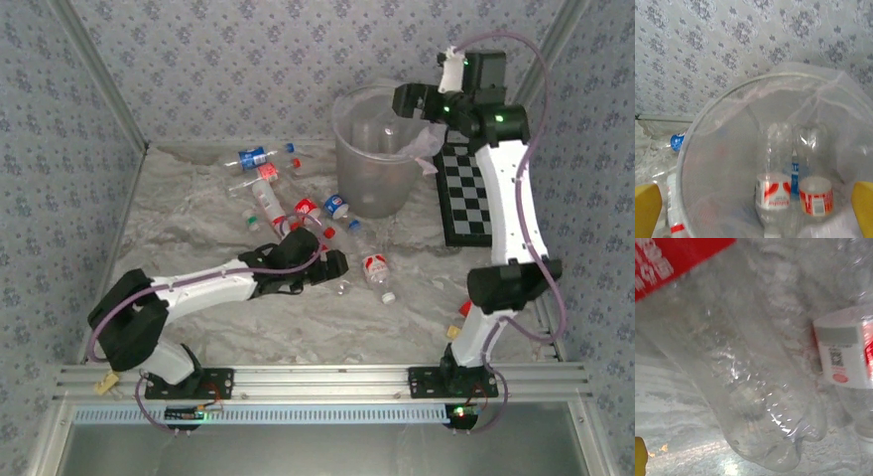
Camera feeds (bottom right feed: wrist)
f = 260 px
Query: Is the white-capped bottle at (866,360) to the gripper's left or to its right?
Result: right
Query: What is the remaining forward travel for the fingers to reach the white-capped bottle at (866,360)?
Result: ~86 mm
